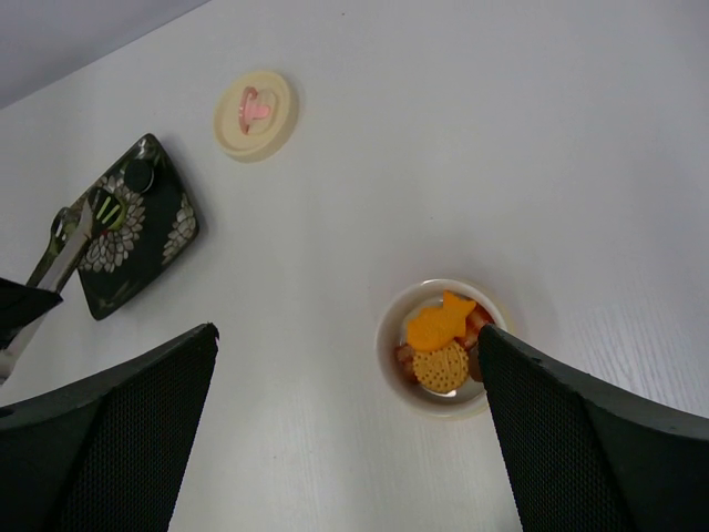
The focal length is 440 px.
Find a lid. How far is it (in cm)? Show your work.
Position in the image: (257, 110)
Endpoints: (222, 149), (287, 84)
Span in the image = √((287 - 222)² + (149 - 84)²) = 92 px
Physical span ≈ 11.1 cm
Depth = focal length · physical span / span in the image = 440 · 11.1 / 92 = 53.1 cm
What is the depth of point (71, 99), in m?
0.705
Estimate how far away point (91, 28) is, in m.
0.665
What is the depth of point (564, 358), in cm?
35.7
